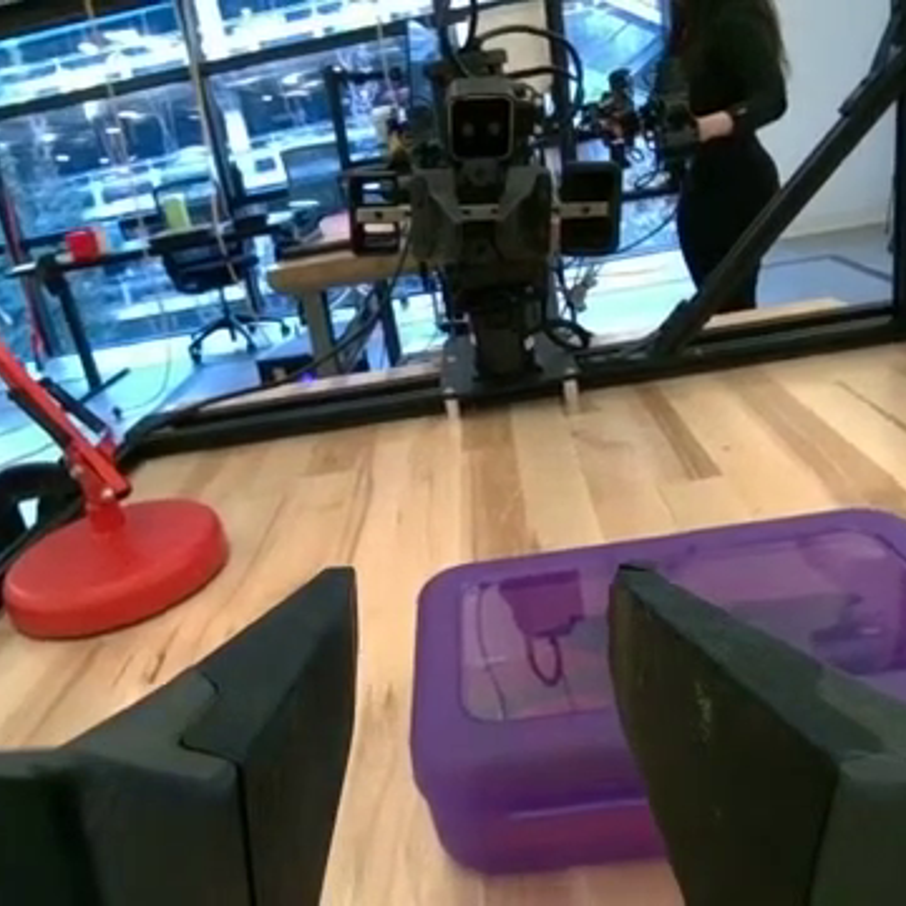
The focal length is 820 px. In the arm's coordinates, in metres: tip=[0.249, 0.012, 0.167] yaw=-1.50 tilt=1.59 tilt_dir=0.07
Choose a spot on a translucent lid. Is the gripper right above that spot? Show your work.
Translucent lid: at (824, 587)
Where the gripper would land: below the image
Error right in the image ≈ 0.136 m
Error up in the image ≈ 0.195 m
Image right, in the arm's axes = (cos(yaw), sin(yaw)) = (cos(-1.50), sin(-1.50)) = (0.071, -0.997)
Image up, in the arm's axes = (-sin(yaw), cos(yaw)) = (0.997, 0.071)
Move = error right * image right + error up * image up = 0.136 * (0.071, -0.997) + 0.195 * (0.997, 0.071) = (0.204, -0.122) m
New position = tip + move = (0.249, 0.012) + (0.204, -0.122) = (0.453, -0.110) m
Distance to move = sqrt(0.204^2 + (-0.122)^2) = 0.238 m
Lined up (within 0.02 m)? 0.238 >= 0.02, so no
